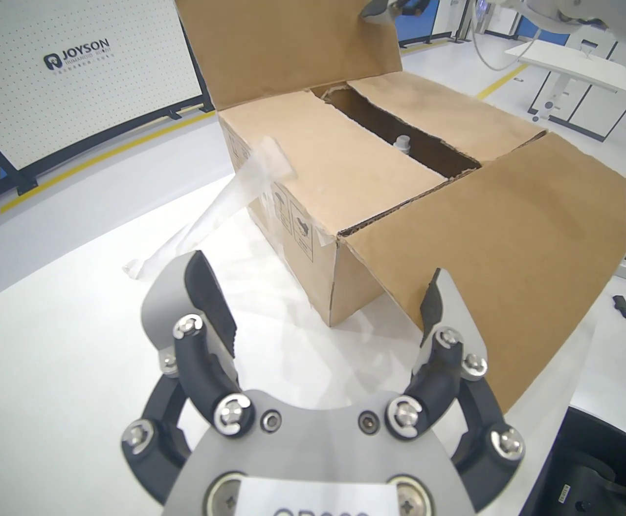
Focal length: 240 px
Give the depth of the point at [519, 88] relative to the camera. 8.3 ft
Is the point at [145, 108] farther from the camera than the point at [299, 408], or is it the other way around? The point at [145, 108]
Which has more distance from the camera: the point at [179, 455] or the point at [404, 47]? The point at [404, 47]
